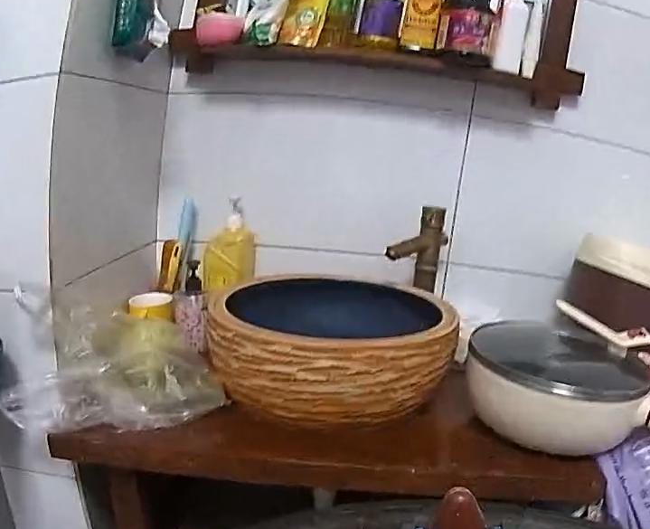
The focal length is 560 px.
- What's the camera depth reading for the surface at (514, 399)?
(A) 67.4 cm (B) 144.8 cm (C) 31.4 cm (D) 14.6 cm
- A
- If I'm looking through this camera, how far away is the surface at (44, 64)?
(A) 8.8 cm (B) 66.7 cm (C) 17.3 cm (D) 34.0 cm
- B
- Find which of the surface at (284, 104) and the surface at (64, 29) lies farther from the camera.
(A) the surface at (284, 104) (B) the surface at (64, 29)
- A
